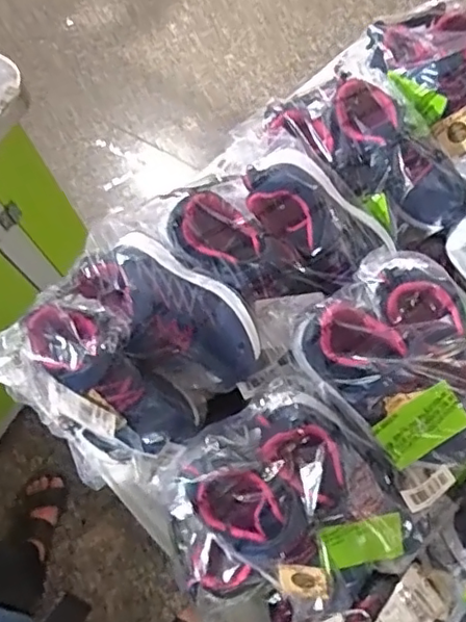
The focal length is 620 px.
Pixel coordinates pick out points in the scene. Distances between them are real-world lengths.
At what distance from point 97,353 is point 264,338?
0.160m

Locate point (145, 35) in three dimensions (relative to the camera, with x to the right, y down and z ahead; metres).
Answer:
(-0.232, -0.728, 1.654)

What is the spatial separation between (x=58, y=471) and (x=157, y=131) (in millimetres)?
867

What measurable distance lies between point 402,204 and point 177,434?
1.088 feet

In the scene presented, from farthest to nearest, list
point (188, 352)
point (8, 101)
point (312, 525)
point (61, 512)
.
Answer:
point (61, 512)
point (8, 101)
point (188, 352)
point (312, 525)

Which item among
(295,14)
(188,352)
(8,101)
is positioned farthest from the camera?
(295,14)

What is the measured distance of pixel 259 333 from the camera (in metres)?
0.607

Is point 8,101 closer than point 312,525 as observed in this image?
No

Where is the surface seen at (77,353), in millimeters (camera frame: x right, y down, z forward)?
(-141, 38, 574)

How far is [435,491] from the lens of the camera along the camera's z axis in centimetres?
55.6

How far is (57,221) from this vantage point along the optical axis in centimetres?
102.6

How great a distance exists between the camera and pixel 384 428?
549 mm

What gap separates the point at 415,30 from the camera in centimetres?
71.9

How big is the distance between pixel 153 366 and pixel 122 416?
0.054m

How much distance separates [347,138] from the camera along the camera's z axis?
0.628m

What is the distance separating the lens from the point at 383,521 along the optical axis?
1.823ft

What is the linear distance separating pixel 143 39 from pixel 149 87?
134mm

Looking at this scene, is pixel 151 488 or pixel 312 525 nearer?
pixel 312 525

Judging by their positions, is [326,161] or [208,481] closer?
[208,481]

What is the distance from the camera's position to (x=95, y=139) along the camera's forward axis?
1.571 meters

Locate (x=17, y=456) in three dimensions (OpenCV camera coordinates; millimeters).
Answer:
(-466, 314, 1371)

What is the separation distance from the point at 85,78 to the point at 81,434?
1269 millimetres

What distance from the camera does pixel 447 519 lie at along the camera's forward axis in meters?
0.605
